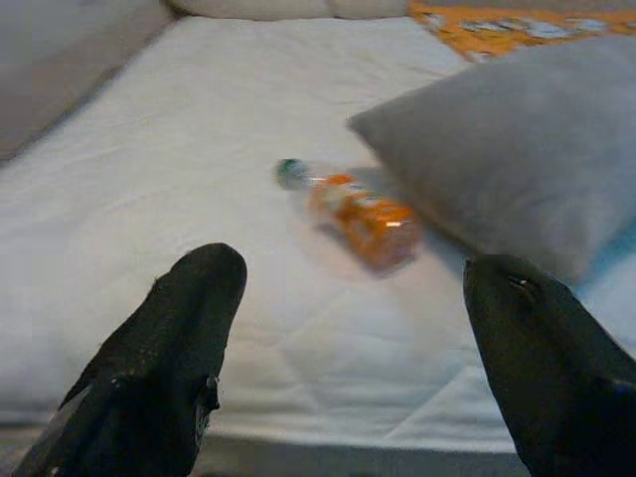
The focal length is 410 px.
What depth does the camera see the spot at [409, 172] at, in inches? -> 13.8 inches.
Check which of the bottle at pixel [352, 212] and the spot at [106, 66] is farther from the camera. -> The spot at [106, 66].
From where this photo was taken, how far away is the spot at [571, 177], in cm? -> 29.4 centimeters.
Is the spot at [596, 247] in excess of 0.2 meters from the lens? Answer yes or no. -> Yes.
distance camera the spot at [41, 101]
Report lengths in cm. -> 51.3 centimeters.
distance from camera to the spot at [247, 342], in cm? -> 31.2 centimeters.
